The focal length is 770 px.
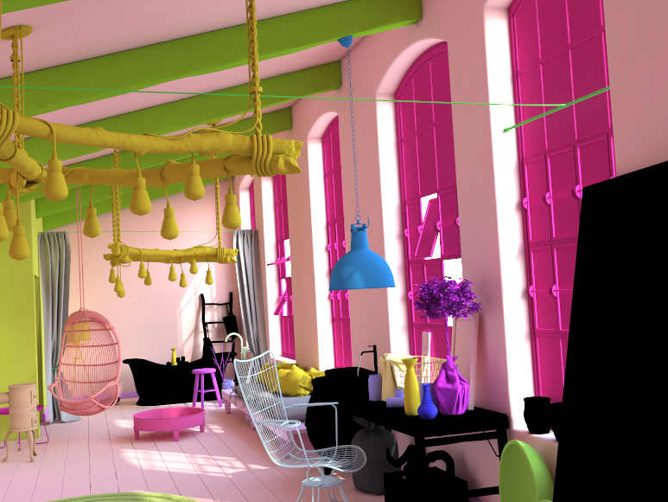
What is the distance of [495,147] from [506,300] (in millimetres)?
1045

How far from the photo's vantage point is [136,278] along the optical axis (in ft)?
44.0

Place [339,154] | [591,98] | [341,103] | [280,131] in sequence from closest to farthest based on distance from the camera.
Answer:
[591,98]
[341,103]
[339,154]
[280,131]

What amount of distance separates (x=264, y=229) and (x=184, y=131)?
2826 millimetres

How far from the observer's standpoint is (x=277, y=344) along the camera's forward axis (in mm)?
11841

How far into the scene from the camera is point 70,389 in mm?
12950

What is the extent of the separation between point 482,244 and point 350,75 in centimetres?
313

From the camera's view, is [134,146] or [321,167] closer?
[134,146]

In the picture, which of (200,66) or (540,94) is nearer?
(540,94)

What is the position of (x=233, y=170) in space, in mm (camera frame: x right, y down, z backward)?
(-508, -405, -3864)

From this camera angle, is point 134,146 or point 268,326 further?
point 268,326

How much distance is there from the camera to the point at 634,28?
392 centimetres

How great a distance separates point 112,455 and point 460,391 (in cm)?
479

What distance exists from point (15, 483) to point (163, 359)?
244 inches

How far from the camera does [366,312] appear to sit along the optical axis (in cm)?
770

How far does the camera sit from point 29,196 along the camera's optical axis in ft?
29.5

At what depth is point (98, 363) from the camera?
43.1 feet

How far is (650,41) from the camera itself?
3.81 m

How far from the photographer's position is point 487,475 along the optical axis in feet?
18.1

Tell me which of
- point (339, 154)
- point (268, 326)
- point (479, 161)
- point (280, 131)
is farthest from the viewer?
point (268, 326)

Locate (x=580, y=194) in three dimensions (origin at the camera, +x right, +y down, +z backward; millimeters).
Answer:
(1493, -344, -4714)

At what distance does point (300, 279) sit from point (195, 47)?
15.7 ft

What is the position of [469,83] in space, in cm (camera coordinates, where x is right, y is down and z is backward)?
(97, -120, -553)
